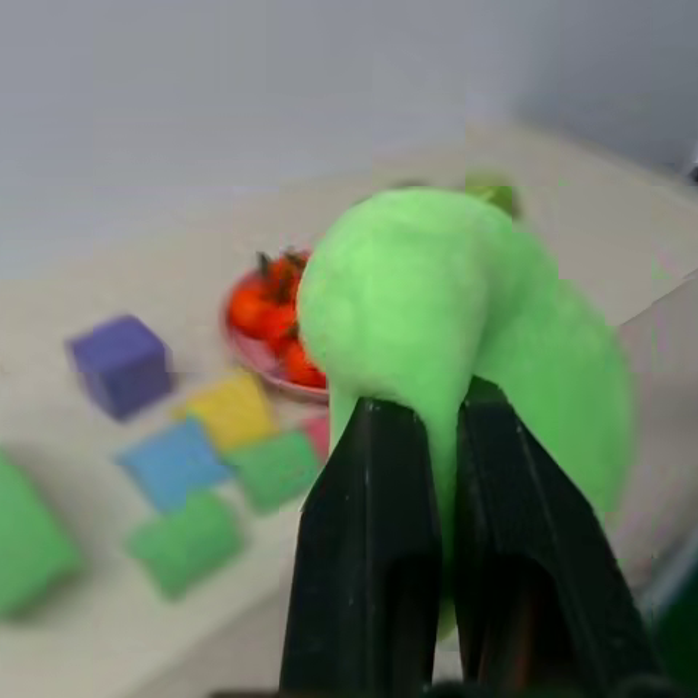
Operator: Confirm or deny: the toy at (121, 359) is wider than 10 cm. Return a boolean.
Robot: False
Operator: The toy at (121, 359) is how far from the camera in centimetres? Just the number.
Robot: 36.9
